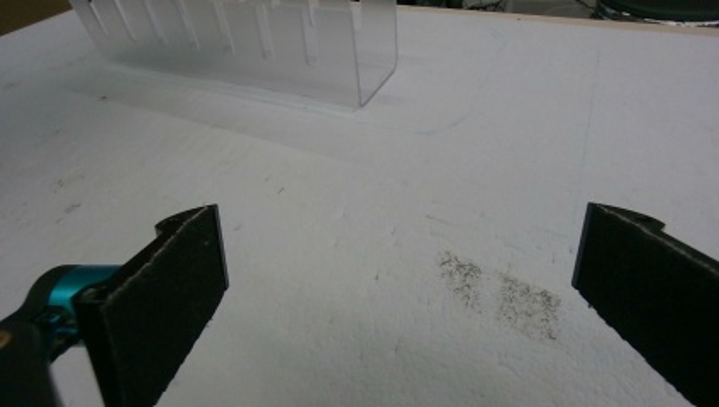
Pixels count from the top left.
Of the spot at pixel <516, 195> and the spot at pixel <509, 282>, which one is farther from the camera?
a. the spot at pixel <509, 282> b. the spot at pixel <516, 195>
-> b
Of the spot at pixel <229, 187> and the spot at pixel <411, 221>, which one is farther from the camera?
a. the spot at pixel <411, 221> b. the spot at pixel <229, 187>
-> b
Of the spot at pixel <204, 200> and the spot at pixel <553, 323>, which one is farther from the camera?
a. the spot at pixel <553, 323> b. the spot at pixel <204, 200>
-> b
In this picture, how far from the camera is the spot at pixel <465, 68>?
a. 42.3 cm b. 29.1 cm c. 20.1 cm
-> b
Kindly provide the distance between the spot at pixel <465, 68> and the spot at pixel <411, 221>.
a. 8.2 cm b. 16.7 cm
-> b
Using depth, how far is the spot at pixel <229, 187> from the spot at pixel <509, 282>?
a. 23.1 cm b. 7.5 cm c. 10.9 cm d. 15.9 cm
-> d
